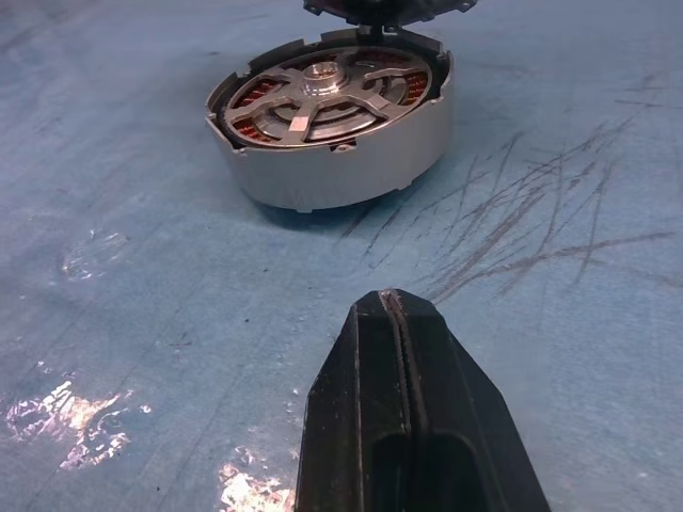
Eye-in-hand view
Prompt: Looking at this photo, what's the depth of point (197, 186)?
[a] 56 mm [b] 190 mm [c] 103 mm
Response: [b] 190 mm

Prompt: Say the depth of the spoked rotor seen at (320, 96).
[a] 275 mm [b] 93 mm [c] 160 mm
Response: [c] 160 mm

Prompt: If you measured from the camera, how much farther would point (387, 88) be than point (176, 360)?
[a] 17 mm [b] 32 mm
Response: [b] 32 mm

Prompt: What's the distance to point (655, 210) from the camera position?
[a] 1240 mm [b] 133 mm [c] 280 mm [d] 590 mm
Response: [b] 133 mm

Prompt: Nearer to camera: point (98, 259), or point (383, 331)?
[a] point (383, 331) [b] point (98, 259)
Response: [a] point (383, 331)

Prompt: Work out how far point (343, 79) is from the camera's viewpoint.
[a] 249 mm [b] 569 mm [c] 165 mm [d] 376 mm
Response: [c] 165 mm

